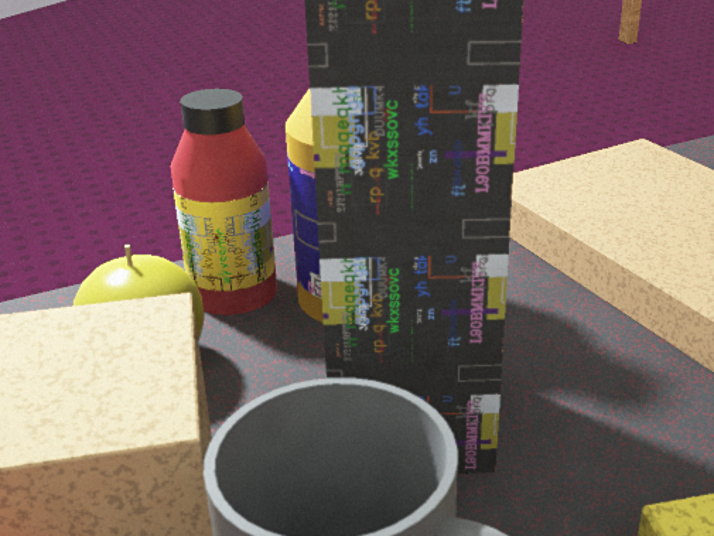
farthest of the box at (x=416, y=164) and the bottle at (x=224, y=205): the bottle
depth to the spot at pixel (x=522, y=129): 109.2 inches
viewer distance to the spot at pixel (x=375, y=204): 12.5 inches
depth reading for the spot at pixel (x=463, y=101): 11.7 inches
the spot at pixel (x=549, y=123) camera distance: 110.6 inches
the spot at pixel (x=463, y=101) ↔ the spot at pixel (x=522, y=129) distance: 100.3 inches
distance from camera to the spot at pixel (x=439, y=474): 11.3 inches
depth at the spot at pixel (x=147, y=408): 11.5 inches
